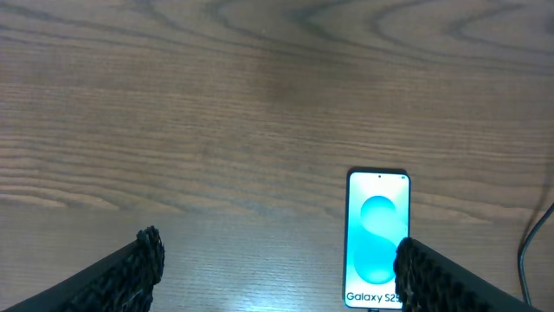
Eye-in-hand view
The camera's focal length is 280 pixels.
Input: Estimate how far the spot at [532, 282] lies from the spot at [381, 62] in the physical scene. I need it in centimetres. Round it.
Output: 32 centimetres
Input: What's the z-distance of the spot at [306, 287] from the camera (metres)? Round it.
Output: 0.33 metres
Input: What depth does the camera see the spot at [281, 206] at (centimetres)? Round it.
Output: 33 centimetres
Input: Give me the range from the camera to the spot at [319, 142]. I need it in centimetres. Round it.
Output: 34 centimetres
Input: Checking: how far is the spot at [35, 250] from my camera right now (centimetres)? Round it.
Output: 32 centimetres
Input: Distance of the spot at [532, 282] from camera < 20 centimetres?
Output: No
